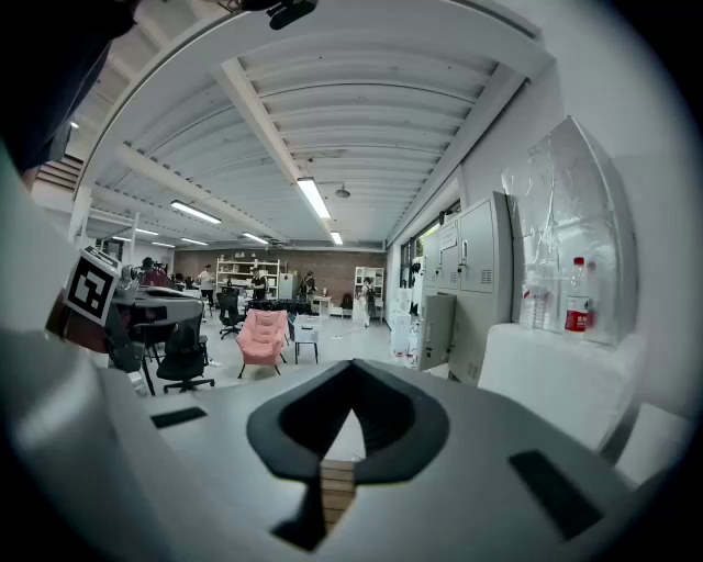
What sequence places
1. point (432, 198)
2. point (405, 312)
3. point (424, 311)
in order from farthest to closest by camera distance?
point (405, 312) > point (432, 198) > point (424, 311)

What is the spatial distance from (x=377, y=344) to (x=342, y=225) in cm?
306.2

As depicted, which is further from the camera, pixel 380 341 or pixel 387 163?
pixel 380 341

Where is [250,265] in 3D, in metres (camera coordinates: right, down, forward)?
(-3.198, -0.429, 4.839)

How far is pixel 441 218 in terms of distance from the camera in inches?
93.12

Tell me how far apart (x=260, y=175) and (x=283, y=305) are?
91.31 inches

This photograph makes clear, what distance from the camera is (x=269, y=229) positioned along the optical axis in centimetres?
451.0

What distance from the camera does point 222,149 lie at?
136.1cm

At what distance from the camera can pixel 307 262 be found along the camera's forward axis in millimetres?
5155

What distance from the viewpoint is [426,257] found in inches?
53.07

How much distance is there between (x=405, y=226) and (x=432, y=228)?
2.259ft

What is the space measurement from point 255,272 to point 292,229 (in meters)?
1.62

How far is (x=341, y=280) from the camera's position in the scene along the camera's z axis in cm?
518.5

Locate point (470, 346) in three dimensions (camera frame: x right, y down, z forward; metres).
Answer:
(0.581, 0.330, 0.668)

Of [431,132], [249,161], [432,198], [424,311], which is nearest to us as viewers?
[424,311]

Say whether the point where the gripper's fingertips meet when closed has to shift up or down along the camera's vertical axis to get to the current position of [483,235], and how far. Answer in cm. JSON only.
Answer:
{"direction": "up", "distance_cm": 25.2}

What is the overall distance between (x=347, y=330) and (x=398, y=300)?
190.4 centimetres

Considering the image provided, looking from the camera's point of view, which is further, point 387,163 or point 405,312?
point 405,312

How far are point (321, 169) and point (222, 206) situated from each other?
2399 millimetres

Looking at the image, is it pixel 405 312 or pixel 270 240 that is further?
pixel 270 240

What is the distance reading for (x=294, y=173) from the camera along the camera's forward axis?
186.1cm

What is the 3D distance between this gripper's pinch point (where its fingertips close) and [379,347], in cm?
346.8

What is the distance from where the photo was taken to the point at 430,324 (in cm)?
78.5

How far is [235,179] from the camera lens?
202.8cm

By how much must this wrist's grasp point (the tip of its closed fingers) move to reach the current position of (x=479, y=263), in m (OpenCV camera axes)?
(0.616, -0.122, 0.562)

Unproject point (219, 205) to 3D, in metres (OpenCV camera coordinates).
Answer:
(-2.680, -1.482, 2.692)

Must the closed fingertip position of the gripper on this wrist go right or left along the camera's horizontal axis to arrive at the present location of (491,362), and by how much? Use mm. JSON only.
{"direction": "right", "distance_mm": 526}
